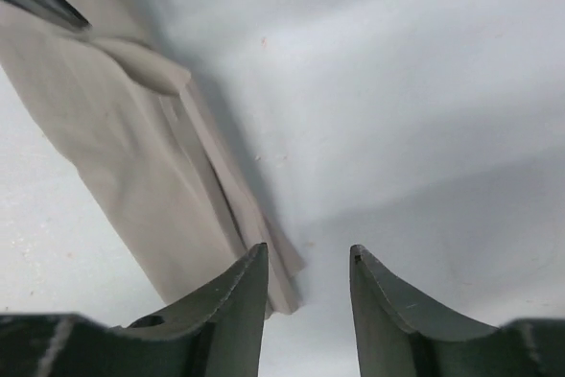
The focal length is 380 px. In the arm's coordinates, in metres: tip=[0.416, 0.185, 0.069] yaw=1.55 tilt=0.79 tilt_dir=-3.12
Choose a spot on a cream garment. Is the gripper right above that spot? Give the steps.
Cream garment: pixel (125, 111)
Spot straight below the gripper: (314, 231)
Offset right in the picture ~ -0.102 m
Offset up in the picture ~ 0.066 m
Picture right, in the arm's axes = (cos(yaw), sin(yaw)) = (cos(1.55), sin(1.55)) = (0.021, 1.000)
Picture up, in the arm's axes = (-sin(yaw), cos(yaw)) = (-1.000, 0.021)
Move = offset right * picture right + offset up * picture up = -0.102 * (0.021, 1.000) + 0.066 * (-1.000, 0.021) = (-0.068, -0.101) m
New position = tip + move = (0.416, 0.185) + (-0.068, -0.101) = (0.348, 0.084) m
Distance to move = sqrt((-0.068)**2 + (-0.101)**2) = 0.122 m
Lined up (within 0.02 m)? 0.122 >= 0.02, so no
